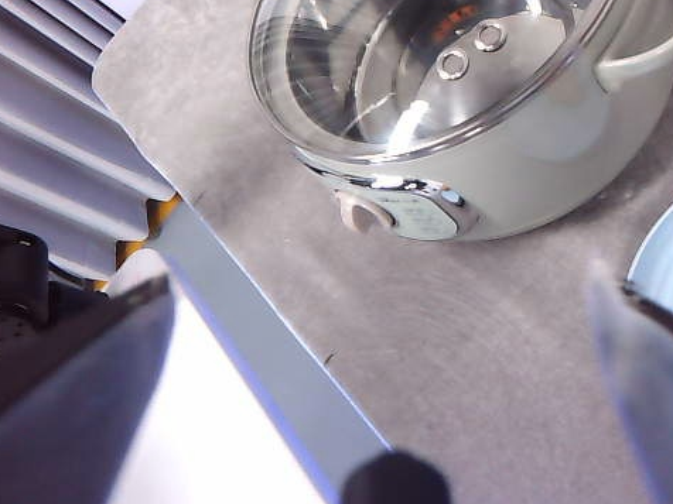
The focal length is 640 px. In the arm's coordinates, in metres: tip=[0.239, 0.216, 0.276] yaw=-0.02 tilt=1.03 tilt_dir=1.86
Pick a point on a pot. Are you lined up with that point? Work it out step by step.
Pot: at (464, 124)
Going straight down, the gripper lands at: (614, 471)
Offset right in the image ~ -0.021 m
Offset up in the image ~ 0.139 m
Image right, in the arm's axes = (cos(yaw), sin(yaw)) = (cos(-0.02), sin(-0.02)) = (1.000, -0.020)
Image up, in the arm's axes = (-sin(yaw), cos(yaw)) = (0.020, 1.000)
Move = offset right * image right + offset up * image up = -0.021 * (1.000, -0.020) + 0.139 * (0.020, 1.000) = (-0.018, 0.139) m
New position = tip + move = (0.239, 0.216) + (-0.018, 0.139) = (0.221, 0.355) m
Distance to move = sqrt((-0.018)**2 + 0.139**2) = 0.140 m
Lined up (within 0.02 m)? 0.140 >= 0.02, so no
